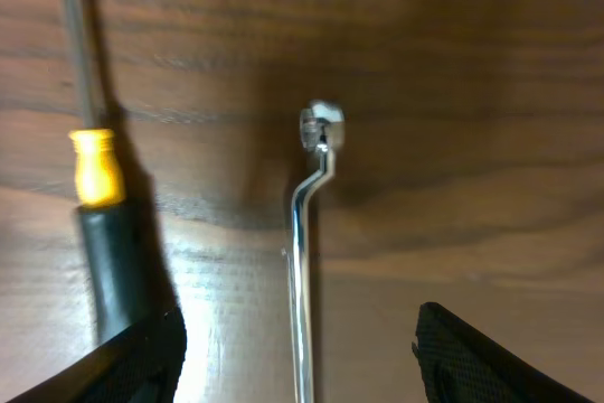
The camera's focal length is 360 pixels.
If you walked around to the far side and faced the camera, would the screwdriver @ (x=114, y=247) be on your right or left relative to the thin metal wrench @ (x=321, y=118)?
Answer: right
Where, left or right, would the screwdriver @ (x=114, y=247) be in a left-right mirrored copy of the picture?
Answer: right
